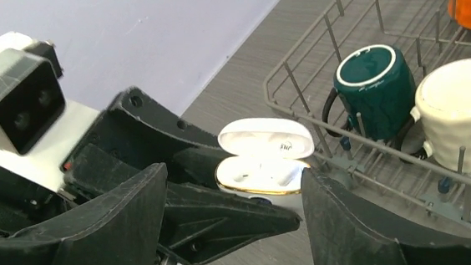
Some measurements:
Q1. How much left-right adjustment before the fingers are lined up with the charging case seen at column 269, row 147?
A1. Should be 1.9 cm to the right.

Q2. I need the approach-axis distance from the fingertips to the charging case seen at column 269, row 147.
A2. About 2.6 cm.

